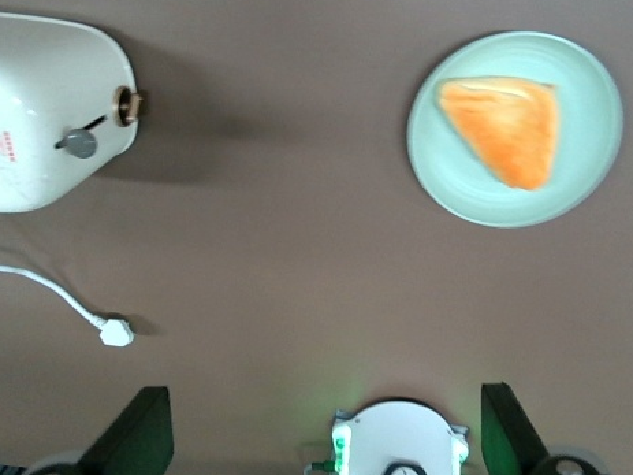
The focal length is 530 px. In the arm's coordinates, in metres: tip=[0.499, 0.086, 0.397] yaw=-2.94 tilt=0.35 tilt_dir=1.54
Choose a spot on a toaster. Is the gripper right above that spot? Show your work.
Toaster: pixel (17, 101)
Going straight down, the gripper lands at: (388, 69)
Error right in the picture ~ -0.263 m
Error up in the picture ~ 0.015 m, after correcting for the viewing angle (in raw pixels, the point is below the landing spot)
Picture right, in the arm's axes = (cos(yaw), sin(yaw)) = (cos(-2.94), sin(-2.94)) = (-0.980, -0.200)
Picture up, in the arm's axes = (-sin(yaw), cos(yaw)) = (0.200, -0.980)
Move = error right * picture right + error up * picture up = -0.263 * (-0.980, -0.200) + 0.015 * (0.200, -0.980) = (0.261, 0.038) m
Goal = tip + move = (0.499, 0.086) + (0.261, 0.038) = (0.760, 0.124) m
Length of the move = sqrt(0.261**2 + 0.038**2) = 0.264 m
Lined up (within 0.02 m)? 0.264 >= 0.02, so no
